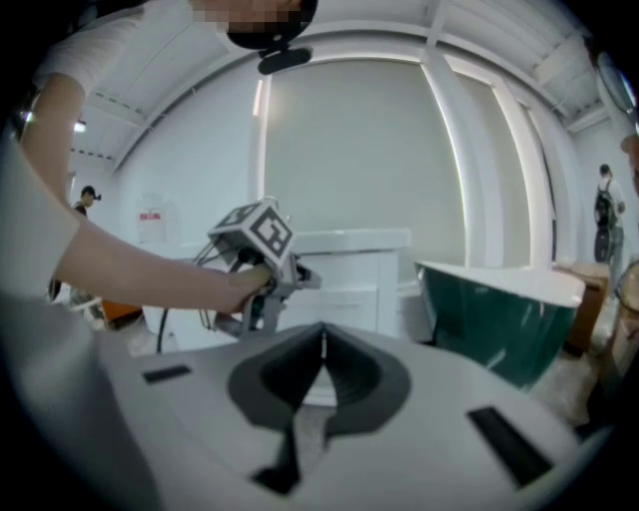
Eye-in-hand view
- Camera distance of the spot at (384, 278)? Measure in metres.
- I'd estimate 0.36 metres.
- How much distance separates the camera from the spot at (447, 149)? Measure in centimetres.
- 82 centimetres or so.
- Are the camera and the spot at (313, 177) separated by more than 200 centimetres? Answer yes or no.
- no
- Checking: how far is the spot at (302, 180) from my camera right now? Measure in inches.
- Looks like 40 inches.
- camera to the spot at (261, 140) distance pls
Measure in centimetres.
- The camera is 101 centimetres from the spot at (261, 140).
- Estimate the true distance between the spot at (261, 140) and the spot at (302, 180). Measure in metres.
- The distance is about 0.53 metres.
